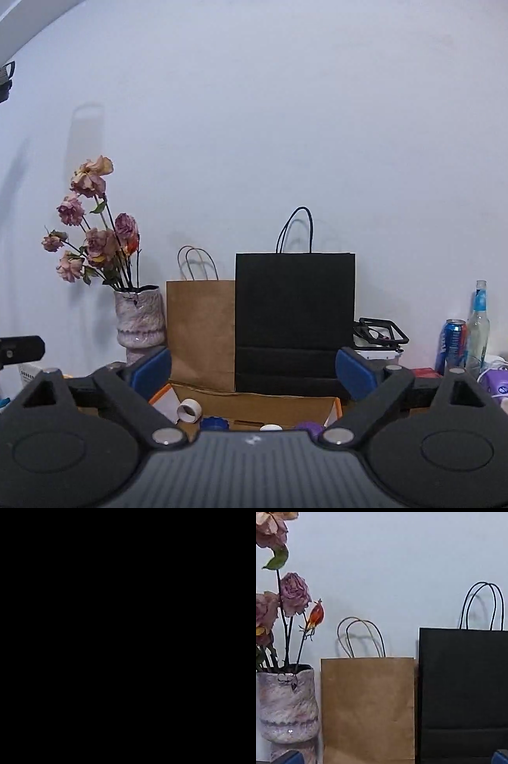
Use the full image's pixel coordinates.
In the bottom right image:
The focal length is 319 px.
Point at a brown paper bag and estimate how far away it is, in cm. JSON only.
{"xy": [367, 716], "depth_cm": 67.4}
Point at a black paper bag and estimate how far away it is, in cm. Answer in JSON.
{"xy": [480, 704], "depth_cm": 62.9}
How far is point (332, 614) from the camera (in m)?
0.705
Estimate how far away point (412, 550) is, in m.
0.684
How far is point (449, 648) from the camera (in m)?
0.618
